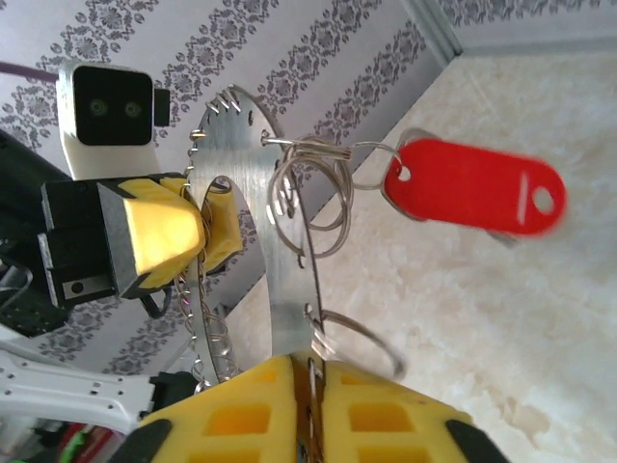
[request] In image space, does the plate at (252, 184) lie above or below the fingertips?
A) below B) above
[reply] B)
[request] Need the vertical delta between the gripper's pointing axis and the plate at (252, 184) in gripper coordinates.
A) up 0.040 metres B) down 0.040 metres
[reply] A)
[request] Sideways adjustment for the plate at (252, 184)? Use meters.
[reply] left 0.016 metres
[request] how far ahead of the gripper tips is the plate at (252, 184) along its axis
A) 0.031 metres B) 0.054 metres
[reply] A)
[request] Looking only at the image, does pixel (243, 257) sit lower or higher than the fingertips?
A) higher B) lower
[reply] A)
